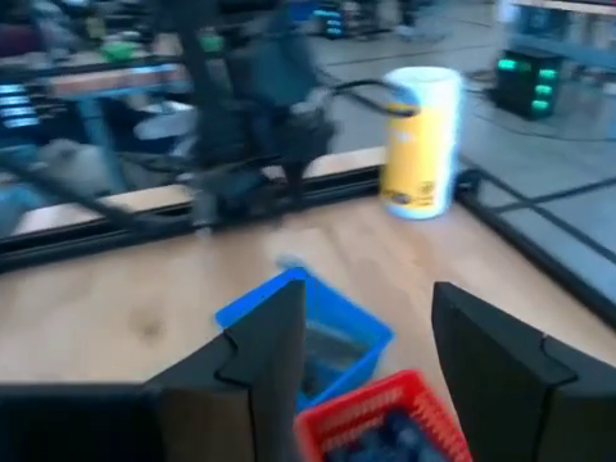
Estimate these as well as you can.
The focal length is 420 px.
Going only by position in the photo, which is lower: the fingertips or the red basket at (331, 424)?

the red basket at (331, 424)

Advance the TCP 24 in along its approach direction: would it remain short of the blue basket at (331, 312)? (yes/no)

no

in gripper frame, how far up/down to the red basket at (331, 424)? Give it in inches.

8.5 down

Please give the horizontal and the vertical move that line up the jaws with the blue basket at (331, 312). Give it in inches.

0.5 left, then 7.3 down

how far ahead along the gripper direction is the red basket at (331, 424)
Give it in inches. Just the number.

6.7

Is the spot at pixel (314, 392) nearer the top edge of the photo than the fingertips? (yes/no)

no

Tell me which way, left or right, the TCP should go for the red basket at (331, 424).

left

